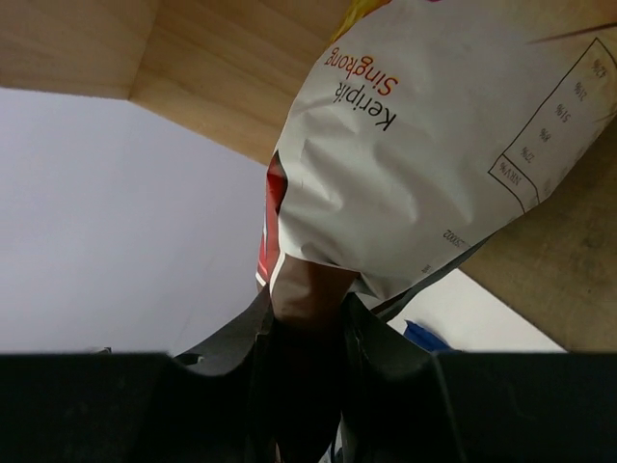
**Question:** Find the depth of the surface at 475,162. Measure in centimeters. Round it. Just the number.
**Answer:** 10

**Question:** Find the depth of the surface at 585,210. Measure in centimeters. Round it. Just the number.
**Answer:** 15

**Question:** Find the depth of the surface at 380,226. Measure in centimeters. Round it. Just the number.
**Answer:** 10

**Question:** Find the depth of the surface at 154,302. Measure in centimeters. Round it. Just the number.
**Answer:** 72

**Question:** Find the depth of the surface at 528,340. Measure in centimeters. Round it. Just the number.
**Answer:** 39

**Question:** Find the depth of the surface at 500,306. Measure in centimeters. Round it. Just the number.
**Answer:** 45

